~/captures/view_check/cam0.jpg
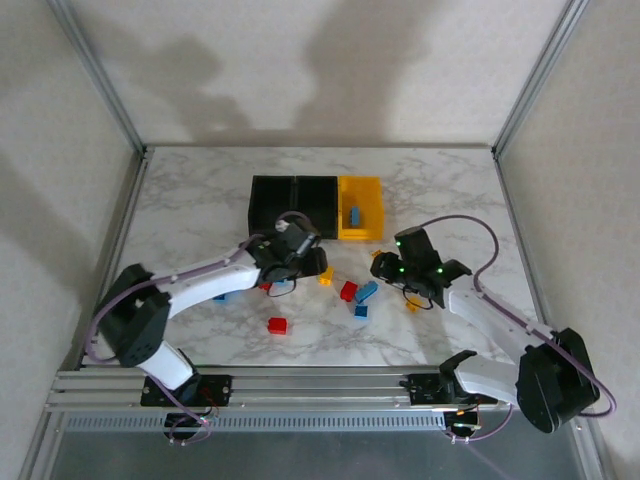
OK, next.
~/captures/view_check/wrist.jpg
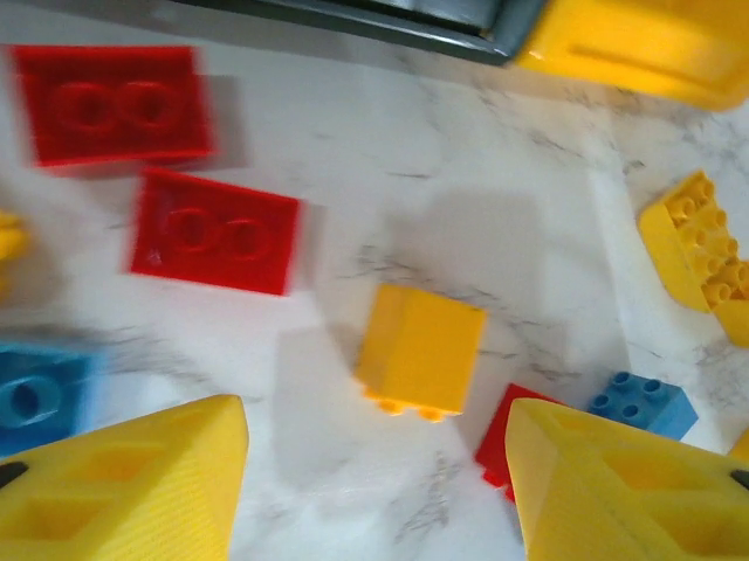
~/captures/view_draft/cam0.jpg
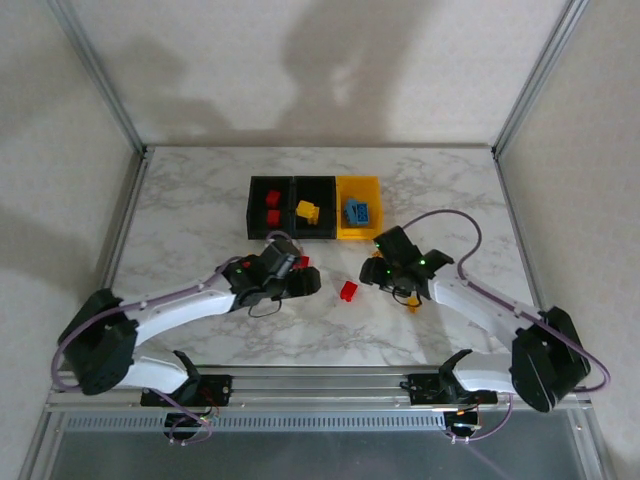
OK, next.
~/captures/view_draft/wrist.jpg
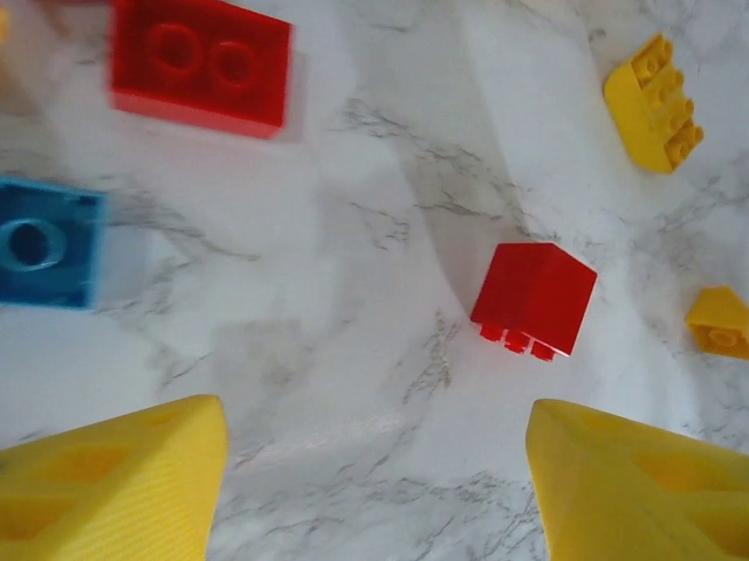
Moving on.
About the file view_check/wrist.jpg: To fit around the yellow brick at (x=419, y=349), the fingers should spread 4.2 cm.
